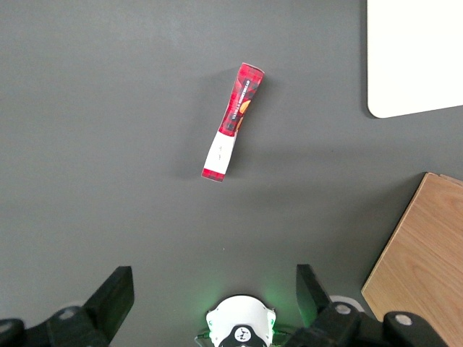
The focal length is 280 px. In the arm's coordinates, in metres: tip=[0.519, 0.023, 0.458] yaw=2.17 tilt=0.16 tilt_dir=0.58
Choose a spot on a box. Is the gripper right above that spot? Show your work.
Box: pixel (231, 123)
Where the gripper would land: (226, 135)
Offset right in the image ~ 0.011 m
Offset up in the image ~ 0.025 m
Image right, in the arm's axes = (cos(yaw), sin(yaw)) = (cos(2.17), sin(2.17)) = (-0.564, 0.826)
Image up, in the arm's axes = (-sin(yaw), cos(yaw)) = (-0.826, -0.564)
Move = offset right * image right + offset up * image up = 0.011 * (-0.564, 0.826) + 0.025 * (-0.826, -0.564) = (-0.027, -0.005) m
Goal = tip + move = (0.519, 0.023) + (-0.027, -0.005) = (0.492, 0.018) m
Distance to move = sqrt((-0.027)**2 + (-0.005)**2) = 0.027 m
Lined up (within 0.02 m)? 0.027 >= 0.02, so no
